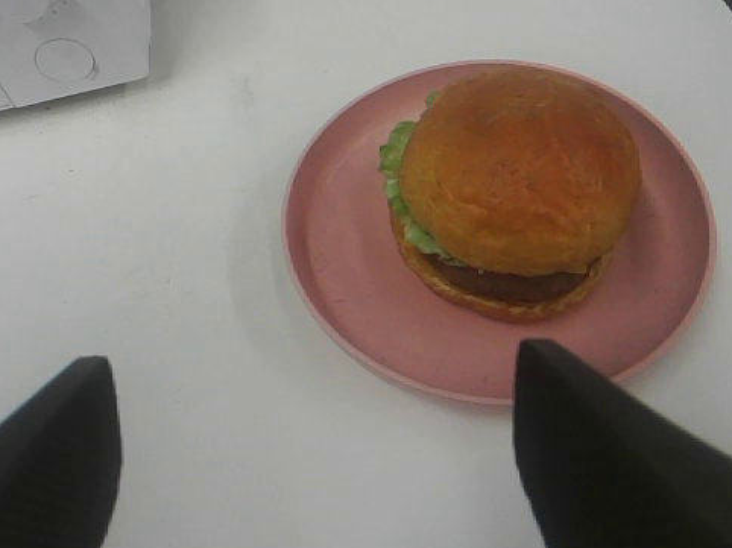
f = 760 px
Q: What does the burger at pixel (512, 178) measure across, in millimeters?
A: The true width of the burger at pixel (512, 178) is 117mm.
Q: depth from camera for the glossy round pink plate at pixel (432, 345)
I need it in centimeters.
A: From the lens, the glossy round pink plate at pixel (432, 345) is about 37.8cm away.
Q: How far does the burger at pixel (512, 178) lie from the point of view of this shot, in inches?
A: The camera sees the burger at pixel (512, 178) at a depth of 12.3in.
